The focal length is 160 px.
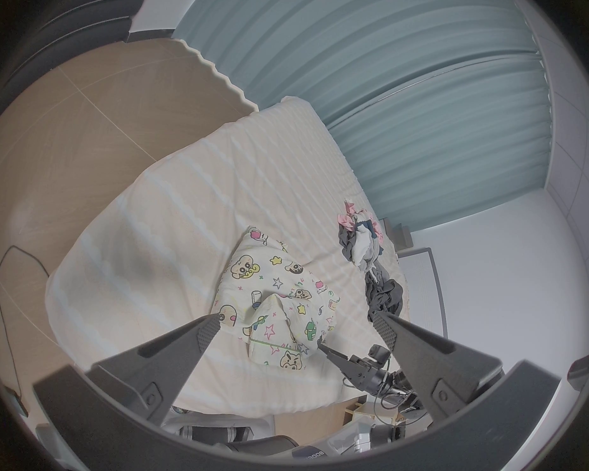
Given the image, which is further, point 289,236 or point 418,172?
point 418,172

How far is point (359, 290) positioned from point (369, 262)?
0.152 m

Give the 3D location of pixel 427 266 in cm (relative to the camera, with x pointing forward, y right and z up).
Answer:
(153.7, 150.5, -34.9)

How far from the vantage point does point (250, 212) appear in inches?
14.01

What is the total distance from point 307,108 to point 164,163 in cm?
102.3

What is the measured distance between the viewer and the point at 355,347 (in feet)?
1.794

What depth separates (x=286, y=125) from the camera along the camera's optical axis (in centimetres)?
61.9

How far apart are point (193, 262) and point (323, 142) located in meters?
0.976

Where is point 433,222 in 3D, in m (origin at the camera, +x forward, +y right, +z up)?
(1.739, 1.806, 0.175)

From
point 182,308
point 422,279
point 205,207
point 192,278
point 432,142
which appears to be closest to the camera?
point 182,308

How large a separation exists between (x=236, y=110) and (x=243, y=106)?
0.464 ft

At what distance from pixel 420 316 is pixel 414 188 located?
1.300m

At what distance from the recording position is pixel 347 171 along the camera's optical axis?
44.41 inches

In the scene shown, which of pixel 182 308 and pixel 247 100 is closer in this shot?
pixel 182 308

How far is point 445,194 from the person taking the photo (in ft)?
4.536

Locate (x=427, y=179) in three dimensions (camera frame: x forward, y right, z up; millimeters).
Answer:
(1329, 1337, 562)

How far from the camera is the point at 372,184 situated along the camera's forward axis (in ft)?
5.114

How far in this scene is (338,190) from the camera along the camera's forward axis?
83.1 cm

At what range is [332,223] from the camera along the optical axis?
0.663 metres

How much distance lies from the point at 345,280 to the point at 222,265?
0.475 m

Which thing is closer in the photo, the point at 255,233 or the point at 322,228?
the point at 255,233

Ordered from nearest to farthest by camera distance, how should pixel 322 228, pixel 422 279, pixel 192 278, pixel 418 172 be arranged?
pixel 192 278 < pixel 322 228 < pixel 418 172 < pixel 422 279

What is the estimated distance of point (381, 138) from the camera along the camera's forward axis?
1.171 m
